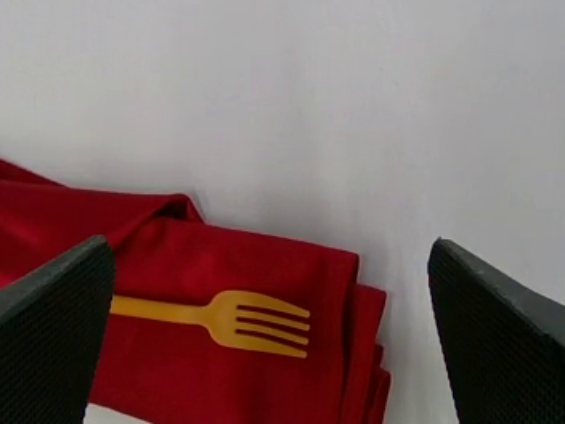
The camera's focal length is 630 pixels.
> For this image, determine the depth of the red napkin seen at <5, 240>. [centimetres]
Around 27.2 centimetres
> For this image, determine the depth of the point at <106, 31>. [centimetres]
Around 31.0 centimetres
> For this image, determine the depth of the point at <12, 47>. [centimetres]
Around 32.6 centimetres
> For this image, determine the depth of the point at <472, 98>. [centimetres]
Around 25.3 centimetres
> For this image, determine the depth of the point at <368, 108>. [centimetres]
Around 26.5 centimetres
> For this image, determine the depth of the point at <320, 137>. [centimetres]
Around 26.9 centimetres
